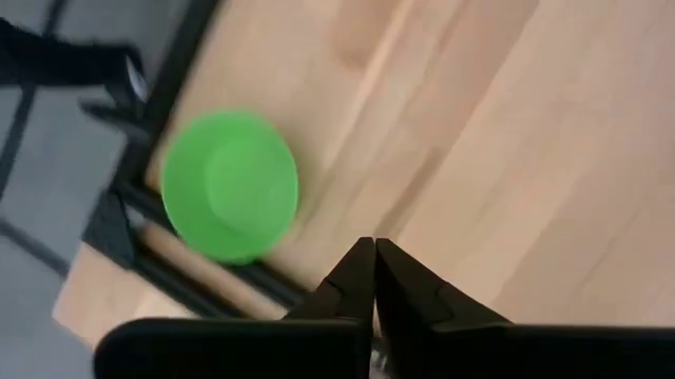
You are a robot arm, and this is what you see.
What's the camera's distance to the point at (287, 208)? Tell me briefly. The distance between the lens and the point at (287, 208) is 300mm.
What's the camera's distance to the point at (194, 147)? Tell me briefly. The distance between the lens and the point at (194, 147) is 304mm.
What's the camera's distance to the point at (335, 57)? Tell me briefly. The distance between the lens and the point at (335, 57) is 284mm.
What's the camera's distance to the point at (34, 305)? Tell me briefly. The distance between the lens and the point at (34, 305) is 1527mm.
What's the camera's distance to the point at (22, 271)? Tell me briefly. The distance between the lens and the point at (22, 271) is 1519mm.
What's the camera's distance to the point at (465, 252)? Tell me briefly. The distance between the lens and the point at (465, 252) is 281mm.
